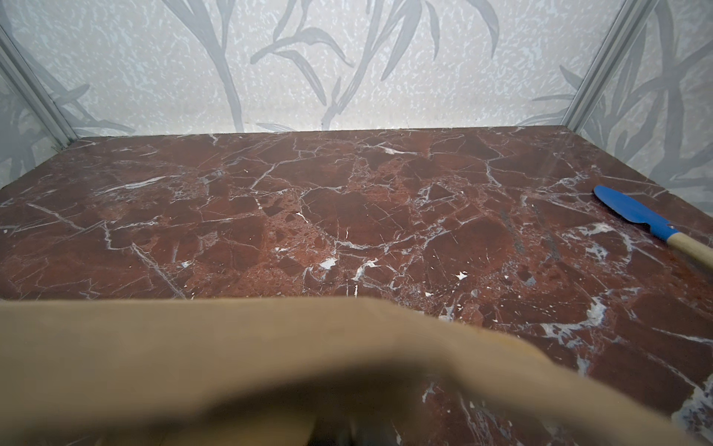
[request] Along the viewing direction, how far away is pixel <477, 300>? In m, please. A rough figure will do.
[reply] Roughly 0.27 meters.
[request] So which is further, pixel <609, 81> or pixel <365, 197>?
[reply] Pixel <609, 81>.
[request] From the camera's point of view, which is nearer: pixel <201, 251> or pixel <540, 42>?
[reply] Pixel <201, 251>.
[request] camera to pixel <158, 278> distance pls
In m, please. A rough figure will do.
[reply] Roughly 0.29 meters.
[request] the depth at pixel <75, 81>? In m, please. A rough figure will do.
[reply] Roughly 0.52 meters.
[request] If you measured straight from pixel <540, 42> to pixel <365, 197> with a ruler, what would you get? In m, please. A rough figure will do.
[reply] Roughly 0.51 meters.
